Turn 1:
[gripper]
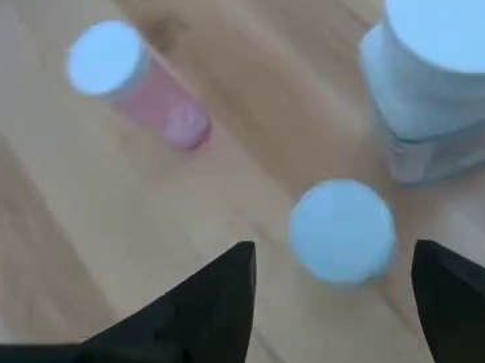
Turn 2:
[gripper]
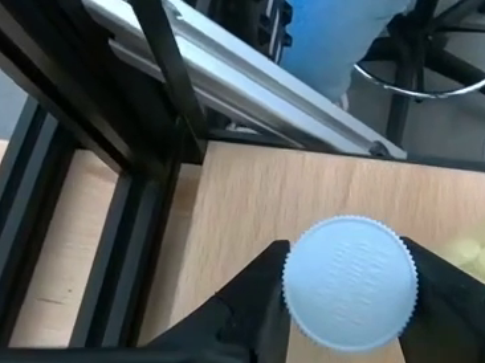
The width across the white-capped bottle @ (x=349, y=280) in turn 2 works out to 0.03 m.
